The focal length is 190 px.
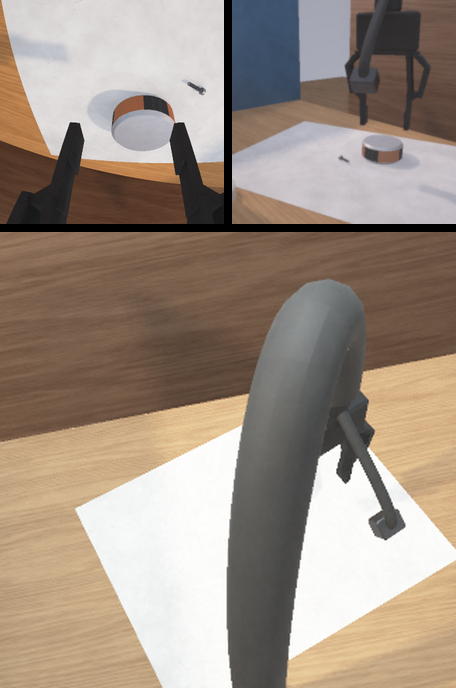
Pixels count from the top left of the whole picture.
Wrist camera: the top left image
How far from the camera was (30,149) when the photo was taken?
0.36m

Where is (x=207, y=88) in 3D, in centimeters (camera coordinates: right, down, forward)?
(12.2, -2.9, 21.5)

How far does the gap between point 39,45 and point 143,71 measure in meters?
0.12

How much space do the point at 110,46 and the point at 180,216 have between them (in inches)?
30.98

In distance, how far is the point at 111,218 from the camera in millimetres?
611

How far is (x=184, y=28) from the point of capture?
0.16 m

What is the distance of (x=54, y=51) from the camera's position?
0.646ft

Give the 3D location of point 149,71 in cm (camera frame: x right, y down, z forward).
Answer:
(4.2, -4.6, 20.7)

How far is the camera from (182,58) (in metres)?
0.19

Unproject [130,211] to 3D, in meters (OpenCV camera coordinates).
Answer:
(0.067, 0.388, 0.652)

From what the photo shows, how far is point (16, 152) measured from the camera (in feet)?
2.13

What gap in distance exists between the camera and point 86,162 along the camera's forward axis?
0.37 meters

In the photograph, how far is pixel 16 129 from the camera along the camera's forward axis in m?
0.32

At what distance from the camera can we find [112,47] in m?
0.19
